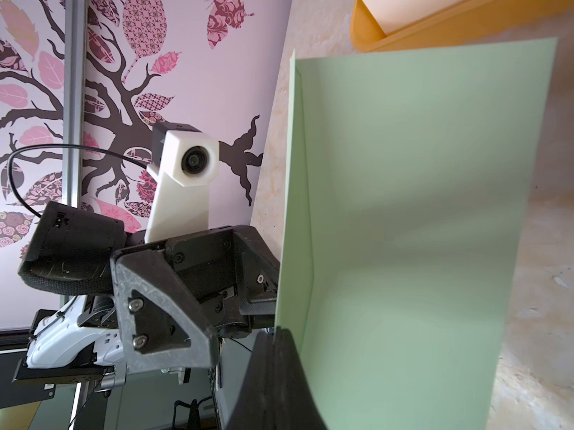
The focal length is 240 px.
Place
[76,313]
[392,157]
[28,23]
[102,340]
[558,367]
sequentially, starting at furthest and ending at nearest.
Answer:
1. [28,23]
2. [102,340]
3. [76,313]
4. [558,367]
5. [392,157]

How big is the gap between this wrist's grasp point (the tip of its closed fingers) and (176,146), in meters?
0.12

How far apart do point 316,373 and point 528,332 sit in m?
0.17

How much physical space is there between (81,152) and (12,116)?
0.422ft

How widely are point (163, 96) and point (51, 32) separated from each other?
225 mm

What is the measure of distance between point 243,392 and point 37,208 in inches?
28.87

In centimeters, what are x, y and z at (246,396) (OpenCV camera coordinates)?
(-1.1, 4.4, 6.4)

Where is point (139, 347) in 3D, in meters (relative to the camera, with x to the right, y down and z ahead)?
(-0.088, 0.073, 0.140)

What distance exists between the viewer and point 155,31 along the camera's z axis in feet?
1.75

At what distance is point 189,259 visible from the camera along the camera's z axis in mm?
172

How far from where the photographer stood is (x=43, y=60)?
457mm

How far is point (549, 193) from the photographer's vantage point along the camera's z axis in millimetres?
186

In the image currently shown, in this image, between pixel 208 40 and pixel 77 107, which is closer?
pixel 77 107

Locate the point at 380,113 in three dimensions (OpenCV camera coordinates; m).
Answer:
(0.034, -0.035, 0.090)

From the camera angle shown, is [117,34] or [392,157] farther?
[117,34]

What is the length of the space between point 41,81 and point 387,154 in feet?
2.33

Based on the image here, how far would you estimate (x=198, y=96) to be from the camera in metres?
0.61

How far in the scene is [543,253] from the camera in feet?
0.61

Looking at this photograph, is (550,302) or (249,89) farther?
(249,89)

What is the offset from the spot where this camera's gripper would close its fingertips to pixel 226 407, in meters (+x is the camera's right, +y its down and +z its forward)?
(-0.180, 0.494, 0.639)

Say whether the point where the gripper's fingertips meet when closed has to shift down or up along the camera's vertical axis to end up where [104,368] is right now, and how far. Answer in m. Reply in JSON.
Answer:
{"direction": "down", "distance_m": 0.205}

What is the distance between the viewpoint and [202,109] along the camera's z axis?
0.62m

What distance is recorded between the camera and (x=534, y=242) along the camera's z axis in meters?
0.19

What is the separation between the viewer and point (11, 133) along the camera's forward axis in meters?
0.47

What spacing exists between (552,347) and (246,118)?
26.66 inches

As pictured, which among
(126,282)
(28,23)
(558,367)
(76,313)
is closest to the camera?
(126,282)

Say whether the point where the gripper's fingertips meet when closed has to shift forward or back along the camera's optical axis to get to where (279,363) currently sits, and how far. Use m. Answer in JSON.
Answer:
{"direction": "back", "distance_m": 0.021}
